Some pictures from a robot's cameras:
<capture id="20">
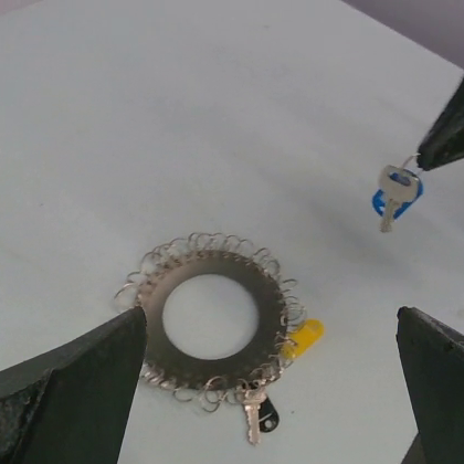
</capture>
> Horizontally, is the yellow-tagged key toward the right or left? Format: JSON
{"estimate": "right"}
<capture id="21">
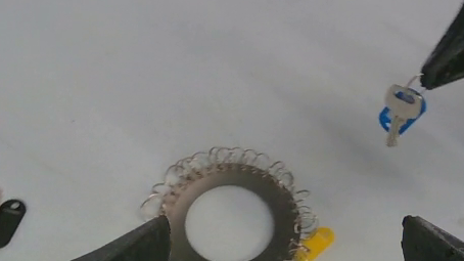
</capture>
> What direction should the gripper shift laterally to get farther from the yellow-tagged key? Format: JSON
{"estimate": "left"}
